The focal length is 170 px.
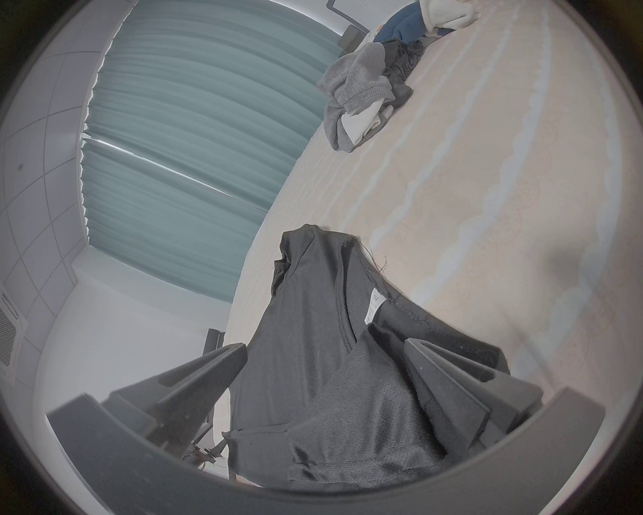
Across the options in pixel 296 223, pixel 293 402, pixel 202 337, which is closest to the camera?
pixel 293 402

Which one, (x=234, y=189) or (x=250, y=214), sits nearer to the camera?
(x=234, y=189)

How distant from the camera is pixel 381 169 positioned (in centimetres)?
20.9

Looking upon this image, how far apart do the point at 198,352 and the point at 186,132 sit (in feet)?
7.98

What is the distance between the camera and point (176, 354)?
5.196 feet

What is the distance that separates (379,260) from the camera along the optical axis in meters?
0.16

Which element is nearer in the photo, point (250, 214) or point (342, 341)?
point (342, 341)

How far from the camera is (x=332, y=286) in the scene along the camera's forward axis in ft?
0.68

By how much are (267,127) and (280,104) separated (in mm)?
217

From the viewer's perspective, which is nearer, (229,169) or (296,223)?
(296,223)

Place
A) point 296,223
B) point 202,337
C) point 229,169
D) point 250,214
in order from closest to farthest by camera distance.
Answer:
1. point 296,223
2. point 229,169
3. point 250,214
4. point 202,337

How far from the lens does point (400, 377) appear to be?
9.6 cm

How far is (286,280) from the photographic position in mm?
335

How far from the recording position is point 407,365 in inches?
3.83

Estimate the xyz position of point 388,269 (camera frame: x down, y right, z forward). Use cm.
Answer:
(1.0, 6.0, 14.9)

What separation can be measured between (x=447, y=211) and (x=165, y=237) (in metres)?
2.39

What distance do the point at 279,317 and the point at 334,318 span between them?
0.16m

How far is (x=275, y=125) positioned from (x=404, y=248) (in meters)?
1.55

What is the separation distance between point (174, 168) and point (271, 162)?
93.2 cm

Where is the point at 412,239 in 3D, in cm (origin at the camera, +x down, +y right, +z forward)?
(-1.6, 7.8, 13.8)

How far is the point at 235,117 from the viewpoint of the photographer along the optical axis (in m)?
1.07

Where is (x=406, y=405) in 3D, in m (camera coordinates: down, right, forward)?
(0.094, 0.054, 0.083)

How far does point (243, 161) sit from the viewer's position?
4.311 feet
